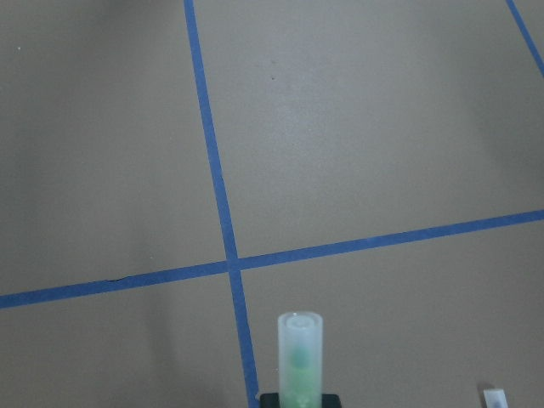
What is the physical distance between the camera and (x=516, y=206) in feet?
1.292

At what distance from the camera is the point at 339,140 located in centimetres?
39.5

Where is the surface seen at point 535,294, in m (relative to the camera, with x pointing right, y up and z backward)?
(0.244, -0.082, -0.364)

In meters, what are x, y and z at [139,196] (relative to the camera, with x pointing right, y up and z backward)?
(-0.117, 0.008, -0.349)

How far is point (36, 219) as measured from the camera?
0.331m

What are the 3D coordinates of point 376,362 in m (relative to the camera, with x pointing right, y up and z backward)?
(0.086, -0.130, -0.326)

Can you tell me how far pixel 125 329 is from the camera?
0.310 m

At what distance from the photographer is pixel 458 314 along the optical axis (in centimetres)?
34.9

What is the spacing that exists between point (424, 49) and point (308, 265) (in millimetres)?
290

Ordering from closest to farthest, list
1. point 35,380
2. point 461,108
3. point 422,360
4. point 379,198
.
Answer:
point 35,380 < point 422,360 < point 379,198 < point 461,108

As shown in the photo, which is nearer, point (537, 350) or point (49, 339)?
point (49, 339)

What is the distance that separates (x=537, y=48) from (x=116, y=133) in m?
0.492

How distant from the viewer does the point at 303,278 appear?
34.2 cm

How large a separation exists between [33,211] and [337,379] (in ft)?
0.948

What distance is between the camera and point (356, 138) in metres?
0.398

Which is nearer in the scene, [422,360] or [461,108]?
[422,360]

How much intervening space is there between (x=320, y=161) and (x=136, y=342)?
226 millimetres

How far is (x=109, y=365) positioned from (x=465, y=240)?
329mm

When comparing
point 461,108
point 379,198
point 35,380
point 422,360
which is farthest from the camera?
point 461,108

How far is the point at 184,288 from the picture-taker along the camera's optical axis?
32.7 centimetres

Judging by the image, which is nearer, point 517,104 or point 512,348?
point 512,348

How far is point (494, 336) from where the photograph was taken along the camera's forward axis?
346 millimetres

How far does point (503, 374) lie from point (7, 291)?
0.414 metres
